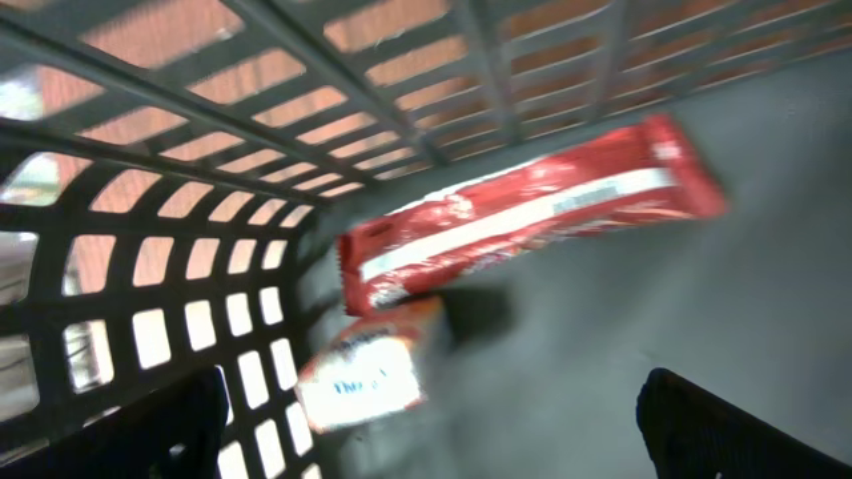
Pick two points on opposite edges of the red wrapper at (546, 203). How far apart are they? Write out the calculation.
True size: about 17.5 cm
Opposite edges: (341, 261), (699, 161)
Size in the image = sqrt((699 - 341)^2 + (261 - 161)^2) = 372 px
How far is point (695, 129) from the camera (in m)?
0.196
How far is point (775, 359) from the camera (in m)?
0.194
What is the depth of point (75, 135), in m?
0.105
